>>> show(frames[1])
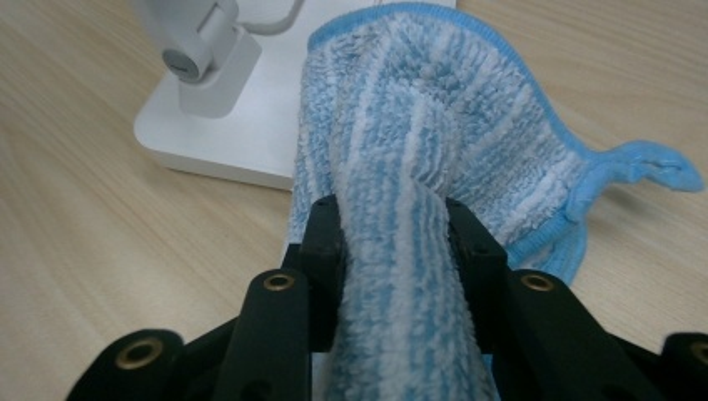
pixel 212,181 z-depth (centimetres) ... 15
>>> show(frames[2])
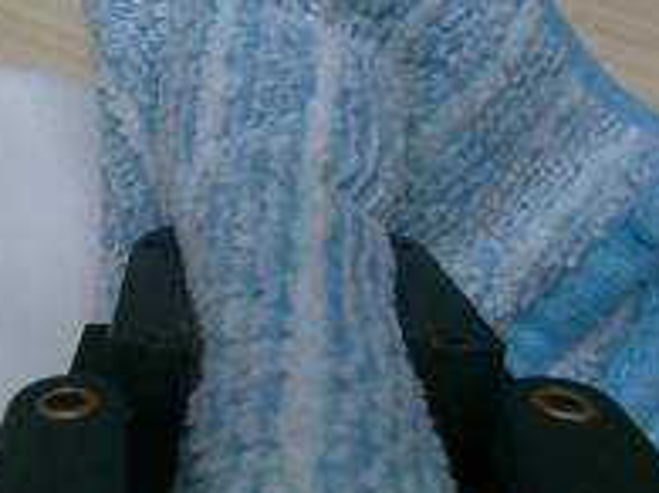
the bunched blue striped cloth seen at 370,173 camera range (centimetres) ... 9
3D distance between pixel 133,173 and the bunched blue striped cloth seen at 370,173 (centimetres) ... 3
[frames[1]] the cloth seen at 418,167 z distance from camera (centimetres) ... 9
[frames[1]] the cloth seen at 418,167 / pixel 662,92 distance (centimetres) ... 15
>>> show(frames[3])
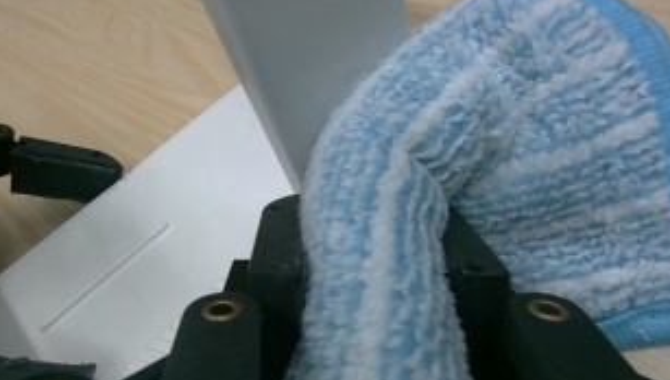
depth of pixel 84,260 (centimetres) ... 17
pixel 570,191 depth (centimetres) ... 9
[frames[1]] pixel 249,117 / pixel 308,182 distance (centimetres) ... 6
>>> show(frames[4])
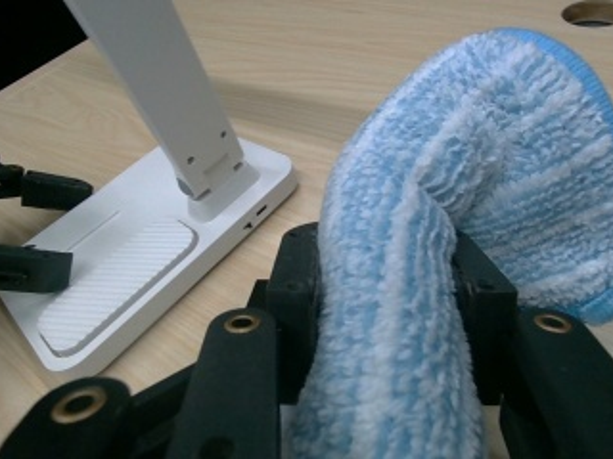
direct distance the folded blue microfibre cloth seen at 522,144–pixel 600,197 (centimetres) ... 2
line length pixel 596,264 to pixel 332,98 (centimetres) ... 26
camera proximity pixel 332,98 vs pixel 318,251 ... pixel 318,251
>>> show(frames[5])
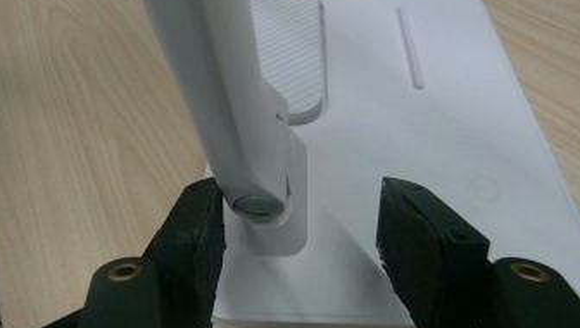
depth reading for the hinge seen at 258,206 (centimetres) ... 9
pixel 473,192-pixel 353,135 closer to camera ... pixel 473,192
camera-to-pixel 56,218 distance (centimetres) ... 15
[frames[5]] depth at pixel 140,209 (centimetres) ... 15
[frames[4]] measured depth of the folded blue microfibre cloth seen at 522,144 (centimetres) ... 9
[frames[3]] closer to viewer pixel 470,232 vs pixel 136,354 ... pixel 470,232
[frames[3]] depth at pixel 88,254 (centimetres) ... 18
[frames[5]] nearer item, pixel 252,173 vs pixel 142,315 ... pixel 142,315
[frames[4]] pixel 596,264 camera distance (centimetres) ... 9
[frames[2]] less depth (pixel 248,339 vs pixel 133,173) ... pixel 248,339
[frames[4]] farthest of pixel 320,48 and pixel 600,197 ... pixel 320,48
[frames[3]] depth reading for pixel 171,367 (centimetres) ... 6
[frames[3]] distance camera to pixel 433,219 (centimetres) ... 9
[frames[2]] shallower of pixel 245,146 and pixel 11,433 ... pixel 11,433
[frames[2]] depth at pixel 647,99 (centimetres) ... 16
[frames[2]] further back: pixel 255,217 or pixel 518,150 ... pixel 518,150
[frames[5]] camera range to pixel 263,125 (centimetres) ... 8
